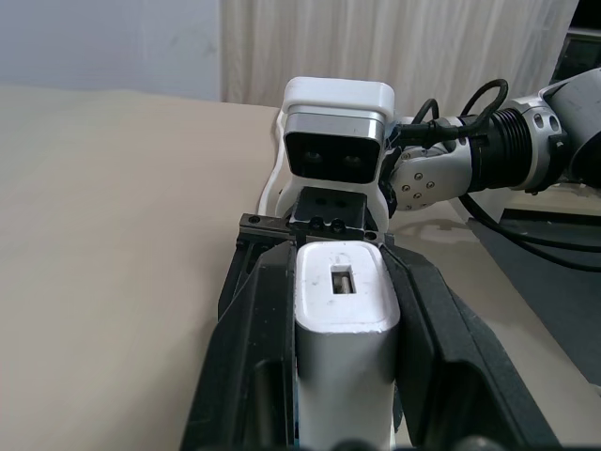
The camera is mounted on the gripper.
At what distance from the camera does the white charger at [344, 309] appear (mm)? about 76 mm
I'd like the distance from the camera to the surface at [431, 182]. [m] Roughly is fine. about 0.26 m
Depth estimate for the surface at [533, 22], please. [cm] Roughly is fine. about 134 cm
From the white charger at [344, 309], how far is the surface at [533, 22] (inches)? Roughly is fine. about 67 in
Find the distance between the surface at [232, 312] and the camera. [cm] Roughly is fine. about 7 cm
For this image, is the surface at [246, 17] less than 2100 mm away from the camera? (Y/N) Y
